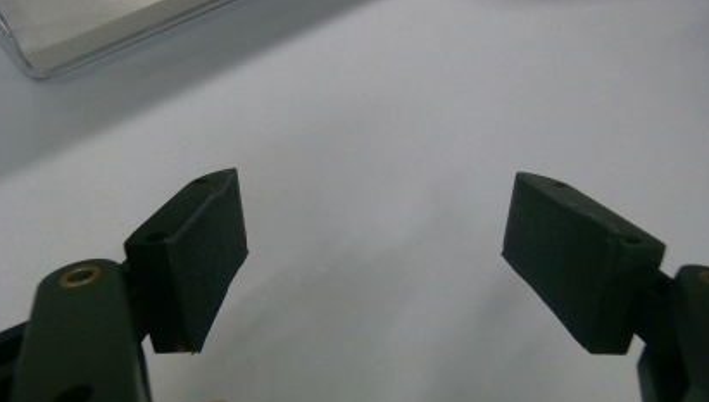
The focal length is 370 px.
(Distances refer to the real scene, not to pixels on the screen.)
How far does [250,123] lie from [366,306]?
90 mm

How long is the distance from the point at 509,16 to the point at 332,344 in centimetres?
18.6

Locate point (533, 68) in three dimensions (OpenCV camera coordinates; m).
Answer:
(0.086, -0.063, 0.179)

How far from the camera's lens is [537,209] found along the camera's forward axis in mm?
92

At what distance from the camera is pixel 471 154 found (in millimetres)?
154

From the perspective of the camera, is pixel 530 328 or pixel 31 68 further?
pixel 31 68

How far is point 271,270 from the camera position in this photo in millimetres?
126

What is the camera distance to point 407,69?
176mm

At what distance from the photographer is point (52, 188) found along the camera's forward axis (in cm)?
13.8

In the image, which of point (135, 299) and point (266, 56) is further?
point (266, 56)

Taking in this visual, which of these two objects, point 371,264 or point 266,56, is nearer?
point 371,264

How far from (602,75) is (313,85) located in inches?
5.40

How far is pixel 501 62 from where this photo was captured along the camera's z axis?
0.591 ft

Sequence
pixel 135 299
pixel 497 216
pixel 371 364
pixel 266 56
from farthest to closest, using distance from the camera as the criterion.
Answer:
pixel 266 56
pixel 497 216
pixel 371 364
pixel 135 299

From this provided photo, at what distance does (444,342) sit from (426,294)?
0.62 inches

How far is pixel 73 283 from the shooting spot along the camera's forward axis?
2.50 inches

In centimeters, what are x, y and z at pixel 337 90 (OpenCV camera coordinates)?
(-0.8, -5.0, 16.8)

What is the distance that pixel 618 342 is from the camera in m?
0.076

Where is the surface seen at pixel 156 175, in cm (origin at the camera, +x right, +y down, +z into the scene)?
(-7.7, -1.0, 14.3)

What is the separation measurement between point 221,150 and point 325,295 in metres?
0.073

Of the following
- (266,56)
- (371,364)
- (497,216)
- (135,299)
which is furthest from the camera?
(266,56)

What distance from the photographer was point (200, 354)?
0.112 m

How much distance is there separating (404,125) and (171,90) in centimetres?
10.4
